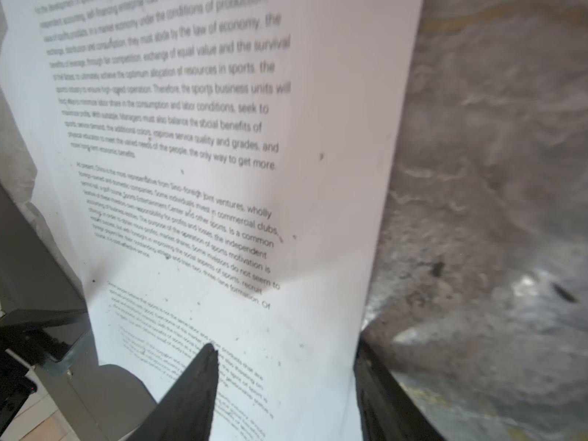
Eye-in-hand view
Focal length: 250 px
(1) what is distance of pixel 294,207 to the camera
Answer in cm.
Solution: 8.9 centimeters.
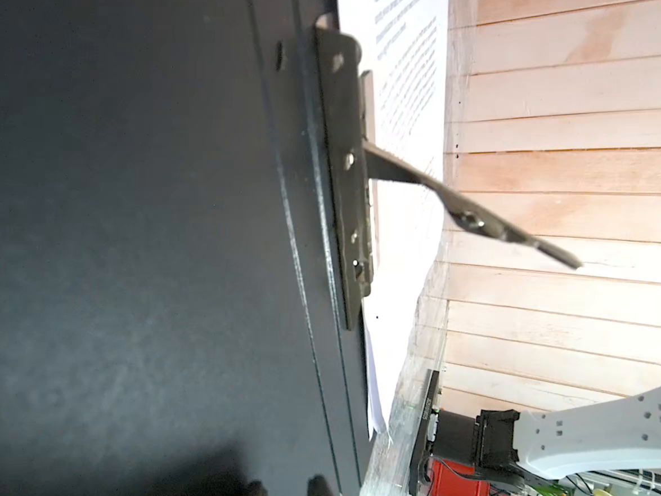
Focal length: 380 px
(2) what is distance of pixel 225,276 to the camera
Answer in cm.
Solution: 7.1 centimeters.
